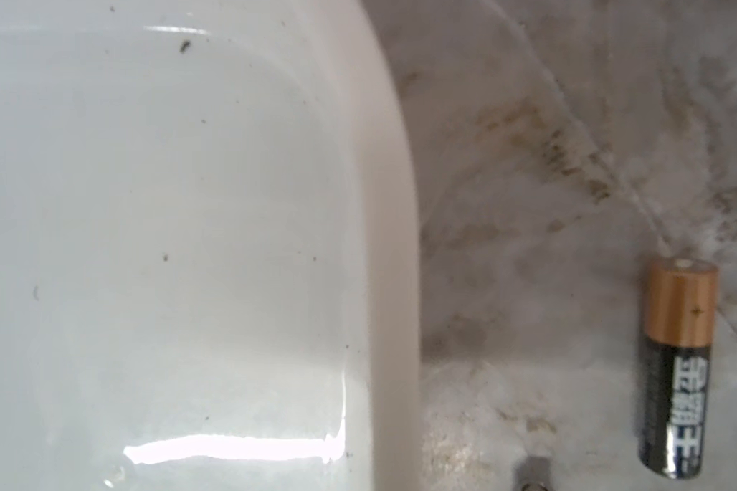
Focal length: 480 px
the black-and-copper battery at (682,282) span: 4.9 centimeters
the black-and-copper battery at (682,282) range from camera: 10.7 centimeters
